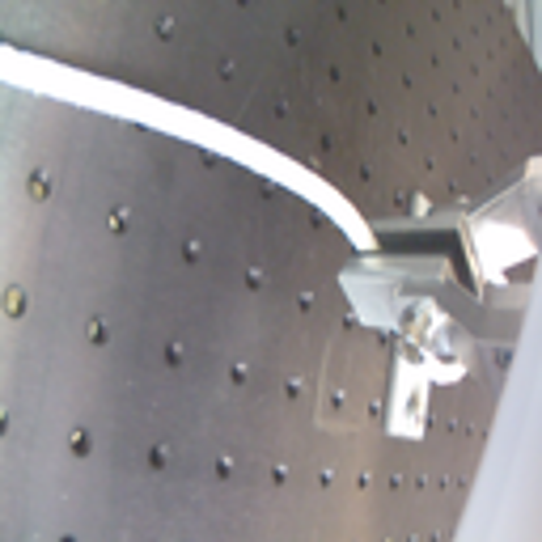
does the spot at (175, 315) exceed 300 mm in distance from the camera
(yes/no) No
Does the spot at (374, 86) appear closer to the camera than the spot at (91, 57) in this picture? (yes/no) No
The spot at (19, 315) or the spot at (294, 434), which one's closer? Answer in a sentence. Between the spot at (294, 434) and the spot at (19, 315), the one that comes first in depth is the spot at (19, 315).
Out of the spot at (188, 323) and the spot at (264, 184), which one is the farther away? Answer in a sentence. Of the spot at (188, 323) and the spot at (264, 184), the camera is farther from the spot at (264, 184).
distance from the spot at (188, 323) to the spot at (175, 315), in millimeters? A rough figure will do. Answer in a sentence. As the crow flies, the spot at (188, 323) to the spot at (175, 315) is 5 mm.
